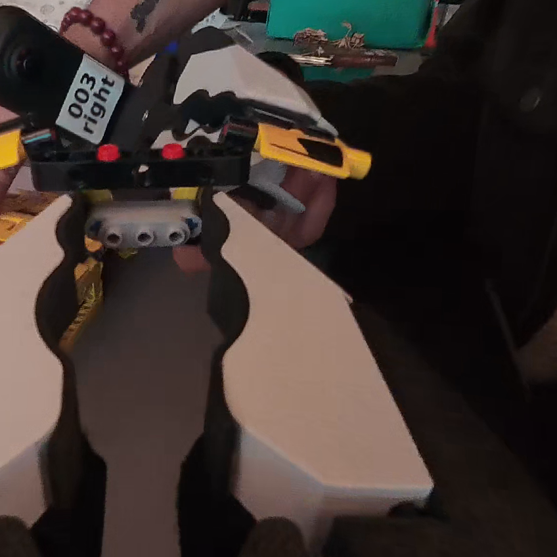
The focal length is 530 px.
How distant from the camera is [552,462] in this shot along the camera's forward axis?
10.19 inches

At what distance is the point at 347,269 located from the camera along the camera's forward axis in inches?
15.48

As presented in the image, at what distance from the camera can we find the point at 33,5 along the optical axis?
65.0 cm

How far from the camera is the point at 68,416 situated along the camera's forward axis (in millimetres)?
70

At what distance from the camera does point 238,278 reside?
10.2 centimetres

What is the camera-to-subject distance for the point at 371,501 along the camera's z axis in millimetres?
70

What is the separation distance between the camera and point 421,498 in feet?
0.235

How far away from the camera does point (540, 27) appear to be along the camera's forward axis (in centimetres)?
34.5

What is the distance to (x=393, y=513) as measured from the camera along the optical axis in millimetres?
70
